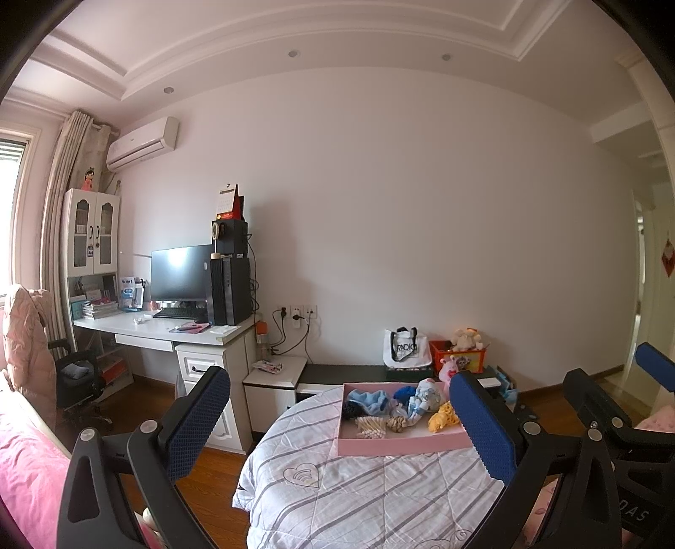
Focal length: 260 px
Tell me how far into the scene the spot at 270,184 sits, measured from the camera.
1651mm.
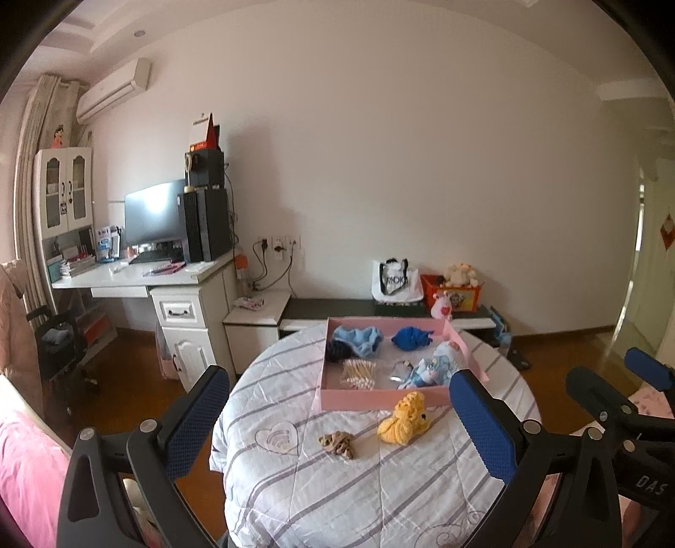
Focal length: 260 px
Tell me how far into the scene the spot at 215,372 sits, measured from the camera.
97mm.
